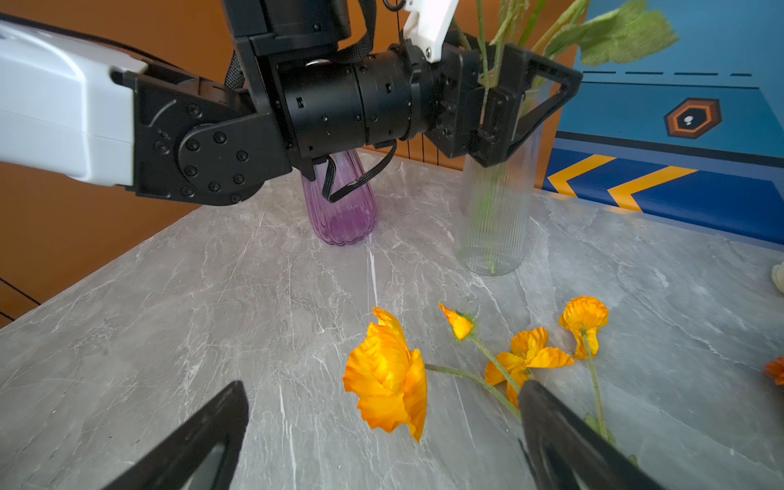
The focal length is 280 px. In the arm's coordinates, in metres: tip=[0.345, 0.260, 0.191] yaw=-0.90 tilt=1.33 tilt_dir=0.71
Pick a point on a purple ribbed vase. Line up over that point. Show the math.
Purple ribbed vase: pixel (343, 212)
Going straight down, the gripper lands: below the image
Gap right in the image ≈ -0.071 m
Gap up in the image ≈ 0.277 m
Image right, in the arm's axes = (cos(yaw), sin(yaw)) = (cos(-0.90), sin(-0.90)) = (0.622, -0.783)
Image up, in the arm's axes = (-sin(yaw), cos(yaw)) = (0.783, 0.622)
Move = gap right · image right + gap up · image up = -0.071 · (0.622, -0.783) + 0.277 · (0.783, 0.622) = (0.173, 0.228) m
Goal = tip + move = (0.345, 0.260) + (0.173, 0.228) = (0.518, 0.488) m
Length of the move = √(0.173² + 0.228²) = 0.286 m
Lined up already (within 0.02 m)? 0.286 ≥ 0.02, so no
